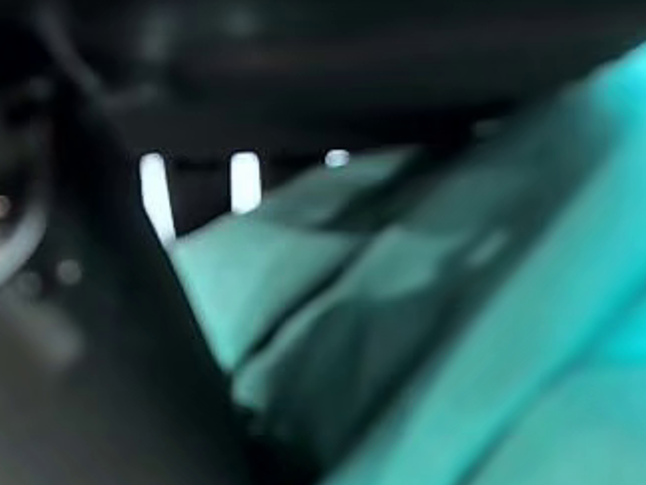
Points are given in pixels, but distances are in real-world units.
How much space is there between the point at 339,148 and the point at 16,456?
0.181 ft

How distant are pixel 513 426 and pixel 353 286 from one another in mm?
29

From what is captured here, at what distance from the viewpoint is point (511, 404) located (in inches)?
3.02

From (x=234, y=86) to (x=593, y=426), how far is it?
0.211 feet

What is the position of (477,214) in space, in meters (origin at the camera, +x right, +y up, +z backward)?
(0.021, 0.004, -0.086)

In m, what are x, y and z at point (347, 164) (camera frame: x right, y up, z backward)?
(0.004, 0.012, -0.099)

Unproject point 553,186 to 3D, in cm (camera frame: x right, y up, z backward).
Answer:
(3.0, 0.7, -8.3)

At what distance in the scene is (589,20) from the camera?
69mm

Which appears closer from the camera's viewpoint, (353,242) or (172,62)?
(172,62)

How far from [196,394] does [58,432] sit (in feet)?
0.053

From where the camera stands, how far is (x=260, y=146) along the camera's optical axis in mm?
81

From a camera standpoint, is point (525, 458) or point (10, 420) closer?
point (10, 420)

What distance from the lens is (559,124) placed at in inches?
3.42

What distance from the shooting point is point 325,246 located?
0.311 feet

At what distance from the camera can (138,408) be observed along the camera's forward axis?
6.4cm

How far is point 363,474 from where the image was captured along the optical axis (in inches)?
3.00

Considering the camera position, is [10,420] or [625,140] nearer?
[10,420]

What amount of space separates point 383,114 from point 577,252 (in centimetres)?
3.0

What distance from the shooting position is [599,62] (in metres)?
0.075

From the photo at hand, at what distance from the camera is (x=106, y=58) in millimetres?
63
